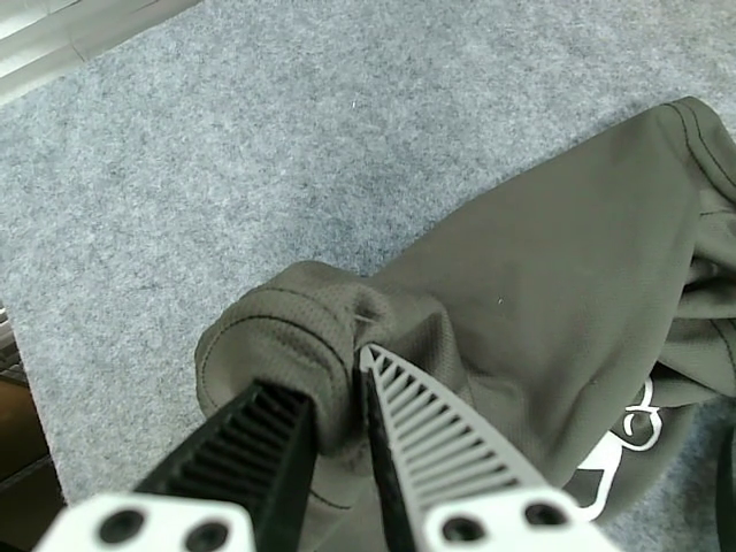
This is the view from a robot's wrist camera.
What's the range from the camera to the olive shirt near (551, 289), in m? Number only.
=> 0.226
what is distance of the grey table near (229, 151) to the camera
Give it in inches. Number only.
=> 11.6
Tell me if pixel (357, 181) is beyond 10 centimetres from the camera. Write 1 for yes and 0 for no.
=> 1
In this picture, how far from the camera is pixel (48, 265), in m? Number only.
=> 0.283
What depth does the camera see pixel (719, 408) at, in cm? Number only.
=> 22.5
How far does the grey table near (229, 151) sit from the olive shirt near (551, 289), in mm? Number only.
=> 189
